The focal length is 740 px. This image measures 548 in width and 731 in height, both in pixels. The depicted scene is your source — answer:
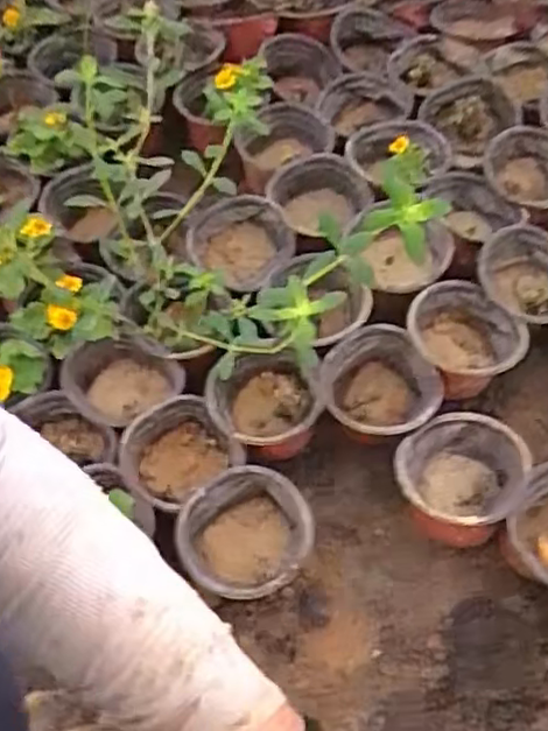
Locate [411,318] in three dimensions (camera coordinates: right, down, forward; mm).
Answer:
(117, -40, 641)

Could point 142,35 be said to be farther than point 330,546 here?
Yes

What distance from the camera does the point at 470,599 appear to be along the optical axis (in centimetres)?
59.2

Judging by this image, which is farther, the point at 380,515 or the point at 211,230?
the point at 211,230

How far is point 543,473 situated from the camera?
0.57m

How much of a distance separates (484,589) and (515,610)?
28 mm

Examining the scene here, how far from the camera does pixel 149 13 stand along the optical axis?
80.4 centimetres

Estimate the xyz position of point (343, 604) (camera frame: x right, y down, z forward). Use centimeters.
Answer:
(5.7, 19.5, 60.0)

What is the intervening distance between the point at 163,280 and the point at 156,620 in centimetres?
41.2

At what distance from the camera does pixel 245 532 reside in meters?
0.60

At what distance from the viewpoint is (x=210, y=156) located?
67.9 cm

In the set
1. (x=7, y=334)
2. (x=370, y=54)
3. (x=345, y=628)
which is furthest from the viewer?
(x=370, y=54)

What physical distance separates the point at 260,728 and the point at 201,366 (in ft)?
1.26

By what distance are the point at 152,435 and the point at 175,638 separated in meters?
0.32

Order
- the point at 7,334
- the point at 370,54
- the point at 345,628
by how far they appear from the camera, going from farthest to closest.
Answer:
1. the point at 370,54
2. the point at 7,334
3. the point at 345,628

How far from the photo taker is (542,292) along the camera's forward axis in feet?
2.19

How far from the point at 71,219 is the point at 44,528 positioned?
1.740ft

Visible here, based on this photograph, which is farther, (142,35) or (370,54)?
(370,54)

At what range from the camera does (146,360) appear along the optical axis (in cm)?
67.0

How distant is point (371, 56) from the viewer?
0.94m

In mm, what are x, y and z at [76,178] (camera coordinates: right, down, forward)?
(-198, -187, 747)

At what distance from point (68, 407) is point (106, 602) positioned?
1.123ft

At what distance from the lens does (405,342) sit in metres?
0.65
